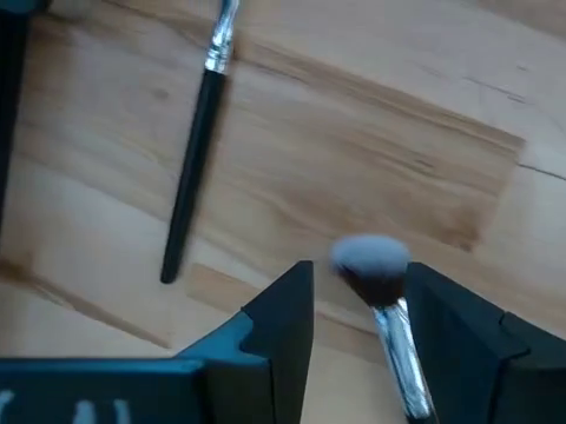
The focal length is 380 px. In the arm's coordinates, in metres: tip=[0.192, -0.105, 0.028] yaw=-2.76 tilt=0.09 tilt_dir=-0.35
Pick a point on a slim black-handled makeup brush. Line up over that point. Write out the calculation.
Slim black-handled makeup brush: pixel (218, 51)
Where the gripper would land: (364, 243)
Gap right in the image ≈ -0.049 m
Gap up in the image ≈ 0.066 m
Image right, in the arm's axes = (cos(yaw), sin(yaw)) = (cos(-2.76), sin(-2.76)) = (-0.928, -0.372)
Image up, in the arm's axes = (-sin(yaw), cos(yaw)) = (0.372, -0.928)
Move = gap right * image right + gap up * image up = -0.049 * (-0.928, -0.372) + 0.066 * (0.372, -0.928) = (0.070, -0.043) m
Goal = tip + move = (0.192, -0.105) + (0.070, -0.043) = (0.262, -0.148) m
Distance to move = sqrt(0.070^2 + (-0.043)^2) = 0.082 m
Lined up already (within 0.02 m)? 0.082 >= 0.02, so no
